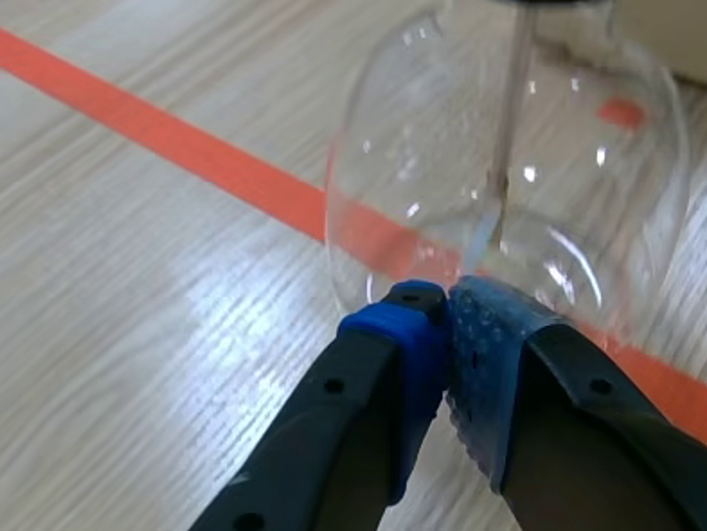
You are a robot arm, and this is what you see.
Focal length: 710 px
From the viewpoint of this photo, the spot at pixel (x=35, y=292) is 24.1 centimeters away.
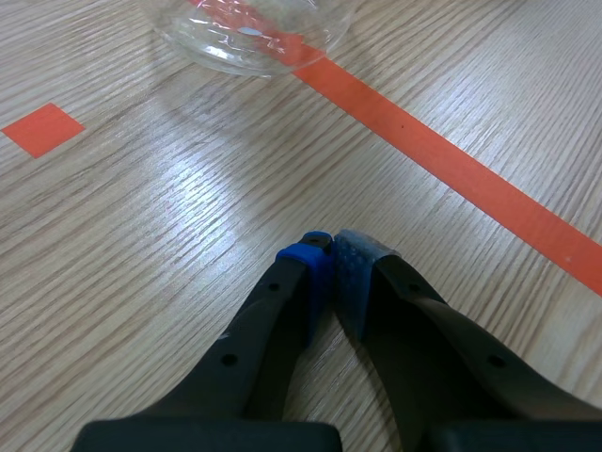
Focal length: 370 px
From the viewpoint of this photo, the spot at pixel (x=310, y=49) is 16.5 centimeters away.
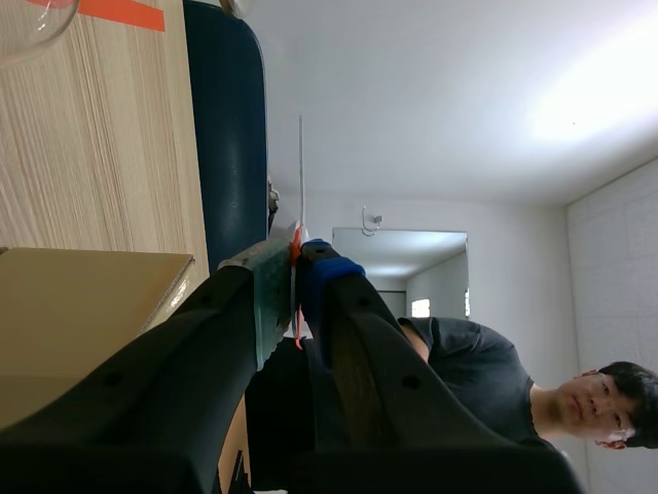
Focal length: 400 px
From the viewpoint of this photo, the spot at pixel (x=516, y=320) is 258.3 centimeters away.
